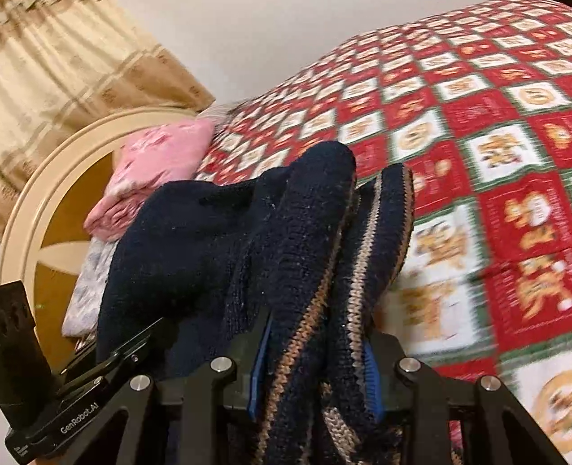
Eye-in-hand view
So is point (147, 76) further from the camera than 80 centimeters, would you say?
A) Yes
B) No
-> A)
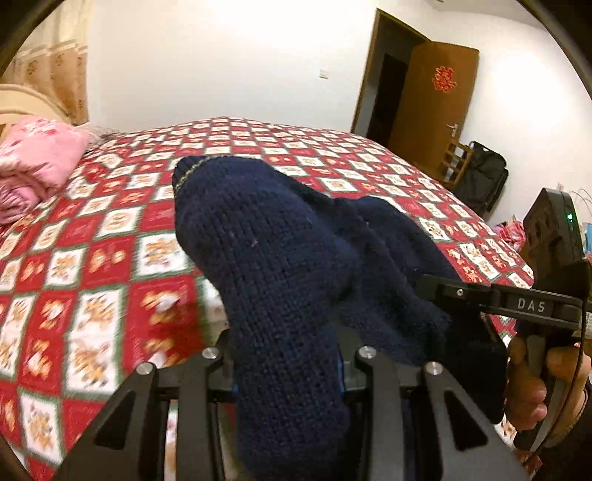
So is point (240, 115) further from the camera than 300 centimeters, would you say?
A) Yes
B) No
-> B)
